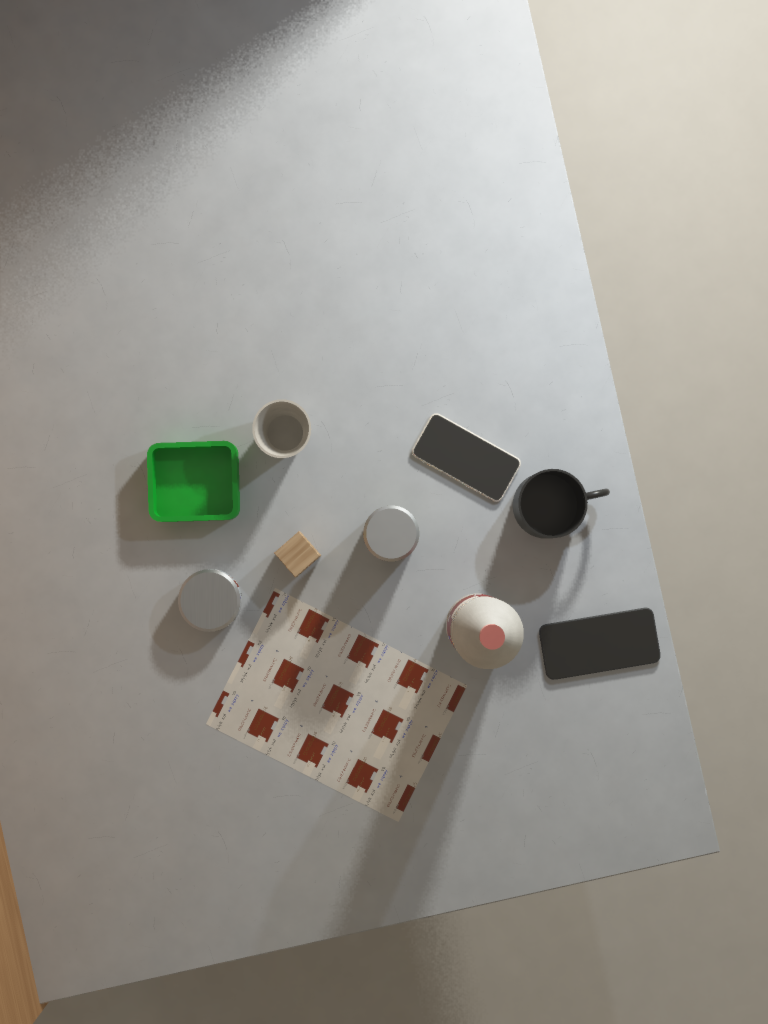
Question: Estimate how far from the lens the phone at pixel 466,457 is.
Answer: roughly 2.29 metres

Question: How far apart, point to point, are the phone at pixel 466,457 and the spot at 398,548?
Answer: roughly 0.19 metres

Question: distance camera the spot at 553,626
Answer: roughly 2.28 metres

